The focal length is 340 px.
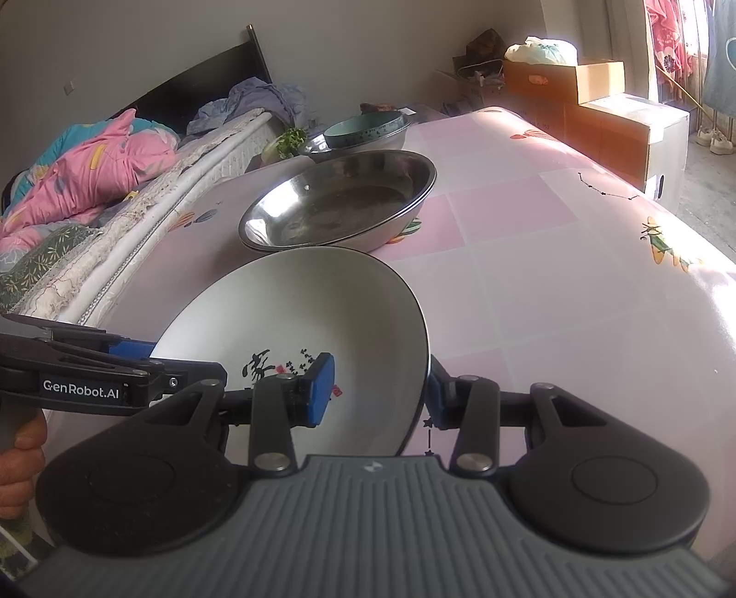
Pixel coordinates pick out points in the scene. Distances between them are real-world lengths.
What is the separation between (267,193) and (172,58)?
200.6 cm

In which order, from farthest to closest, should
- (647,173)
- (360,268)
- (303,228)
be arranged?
(647,173) → (303,228) → (360,268)

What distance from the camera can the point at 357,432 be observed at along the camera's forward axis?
0.445 feet

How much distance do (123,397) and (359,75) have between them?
78.43 inches

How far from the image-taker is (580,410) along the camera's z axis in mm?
70

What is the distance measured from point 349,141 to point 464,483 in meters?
0.423

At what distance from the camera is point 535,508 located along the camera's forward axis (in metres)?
0.042

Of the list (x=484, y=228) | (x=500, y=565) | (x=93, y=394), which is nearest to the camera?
(x=500, y=565)

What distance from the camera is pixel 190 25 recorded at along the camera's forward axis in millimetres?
1385

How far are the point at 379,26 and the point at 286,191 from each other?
67.85 inches

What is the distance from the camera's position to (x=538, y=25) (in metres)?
1.075

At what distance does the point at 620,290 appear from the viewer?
18.0 centimetres

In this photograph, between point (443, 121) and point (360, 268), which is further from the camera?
point (443, 121)

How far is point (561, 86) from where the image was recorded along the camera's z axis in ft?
2.552

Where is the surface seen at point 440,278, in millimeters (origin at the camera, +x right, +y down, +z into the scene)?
(48, -3, 239)

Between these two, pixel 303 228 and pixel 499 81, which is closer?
pixel 303 228

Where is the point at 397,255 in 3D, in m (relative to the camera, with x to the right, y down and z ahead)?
(0.020, -0.021, 0.272)

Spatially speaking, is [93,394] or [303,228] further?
[303,228]

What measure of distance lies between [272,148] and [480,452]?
30.25 inches

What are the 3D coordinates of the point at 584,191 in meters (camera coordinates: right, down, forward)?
(0.203, -0.087, 0.276)

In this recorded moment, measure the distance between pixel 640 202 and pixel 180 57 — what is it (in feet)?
7.480

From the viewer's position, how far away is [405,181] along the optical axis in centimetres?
33.8

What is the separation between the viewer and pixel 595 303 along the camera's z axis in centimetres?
17.9
